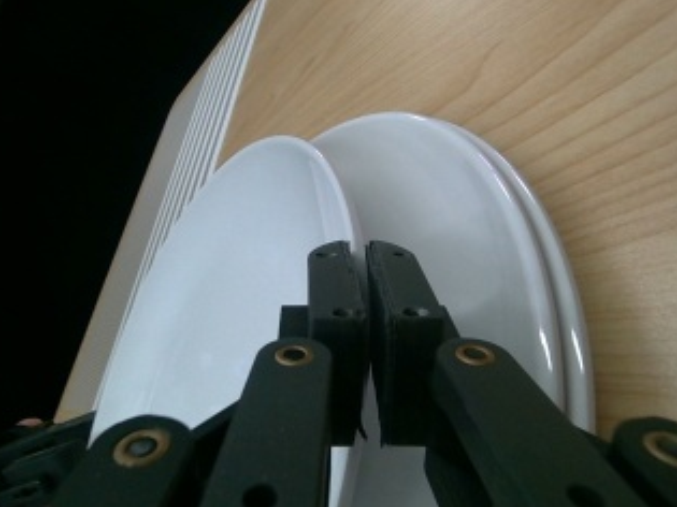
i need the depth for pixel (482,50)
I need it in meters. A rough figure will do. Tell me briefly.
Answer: Around 0.17 m.
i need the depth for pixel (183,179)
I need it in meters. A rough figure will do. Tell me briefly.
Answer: Around 0.47 m.
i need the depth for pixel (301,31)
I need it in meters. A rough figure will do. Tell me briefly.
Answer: Around 0.34 m.
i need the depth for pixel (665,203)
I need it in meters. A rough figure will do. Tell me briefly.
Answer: Around 0.10 m.
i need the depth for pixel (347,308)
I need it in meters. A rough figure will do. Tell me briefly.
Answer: Around 0.08 m.
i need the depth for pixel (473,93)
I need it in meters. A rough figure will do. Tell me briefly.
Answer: Around 0.16 m.
